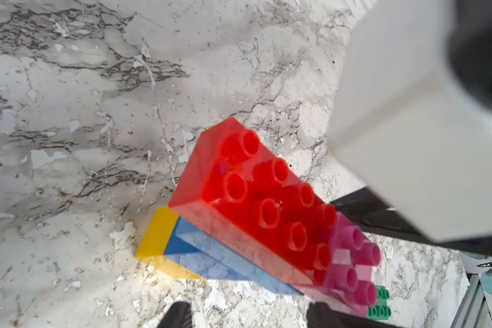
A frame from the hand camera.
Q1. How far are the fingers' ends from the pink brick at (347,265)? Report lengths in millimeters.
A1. ~49mm.

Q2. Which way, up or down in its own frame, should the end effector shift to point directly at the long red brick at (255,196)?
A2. Up.

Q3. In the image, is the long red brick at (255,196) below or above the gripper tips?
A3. Above.

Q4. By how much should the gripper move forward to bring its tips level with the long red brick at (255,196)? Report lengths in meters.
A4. ~0.019m.

